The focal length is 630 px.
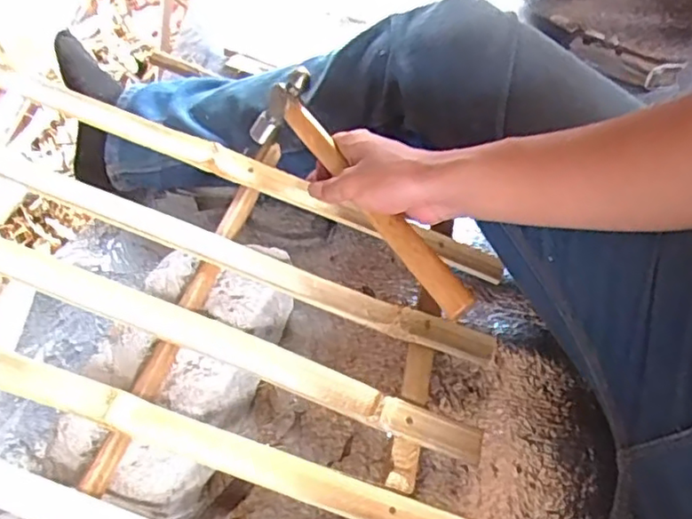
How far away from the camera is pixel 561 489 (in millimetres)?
514

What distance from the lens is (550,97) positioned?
19.66 inches

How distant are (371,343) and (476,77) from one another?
251 millimetres

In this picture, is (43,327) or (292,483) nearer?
(292,483)

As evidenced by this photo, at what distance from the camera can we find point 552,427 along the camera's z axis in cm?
54.3

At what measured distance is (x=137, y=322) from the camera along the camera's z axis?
488 millimetres

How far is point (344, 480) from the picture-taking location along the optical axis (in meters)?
0.46

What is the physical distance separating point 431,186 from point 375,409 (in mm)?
172

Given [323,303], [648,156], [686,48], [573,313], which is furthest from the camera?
[686,48]

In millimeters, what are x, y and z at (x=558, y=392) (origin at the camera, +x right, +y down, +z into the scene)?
(186, 117, 555)

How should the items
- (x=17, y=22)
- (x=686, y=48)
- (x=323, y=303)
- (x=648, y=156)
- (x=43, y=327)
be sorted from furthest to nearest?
(x=17, y=22), (x=686, y=48), (x=43, y=327), (x=323, y=303), (x=648, y=156)

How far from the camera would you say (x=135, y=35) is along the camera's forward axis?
1496 millimetres

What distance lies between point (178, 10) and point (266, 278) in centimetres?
114.6

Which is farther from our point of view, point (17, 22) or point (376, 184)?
point (17, 22)

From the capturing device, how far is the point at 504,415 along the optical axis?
549 millimetres

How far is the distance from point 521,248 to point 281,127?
0.24 meters

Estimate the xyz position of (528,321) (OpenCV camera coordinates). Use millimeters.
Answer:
(170, 57, 589)

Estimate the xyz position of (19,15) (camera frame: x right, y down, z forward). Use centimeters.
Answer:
(-73.6, -54.9, 142.3)

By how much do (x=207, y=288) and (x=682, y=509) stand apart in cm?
37.1

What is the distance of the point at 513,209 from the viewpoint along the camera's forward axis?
17.88 inches

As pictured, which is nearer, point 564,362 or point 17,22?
point 564,362

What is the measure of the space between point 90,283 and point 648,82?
605 millimetres

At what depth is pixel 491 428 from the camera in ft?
1.79
